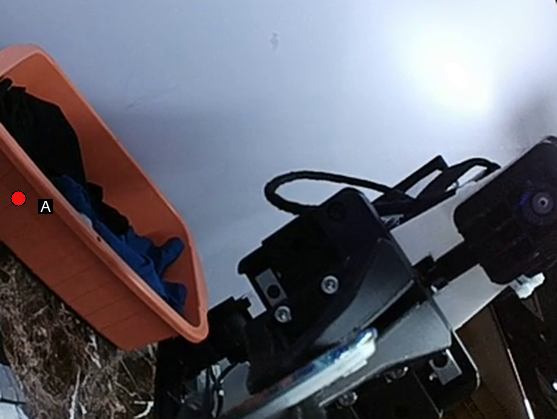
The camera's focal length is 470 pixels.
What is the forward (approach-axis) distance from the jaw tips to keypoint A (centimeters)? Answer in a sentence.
That'd be 29.7 cm.

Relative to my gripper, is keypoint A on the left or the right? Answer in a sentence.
I'm going with left.

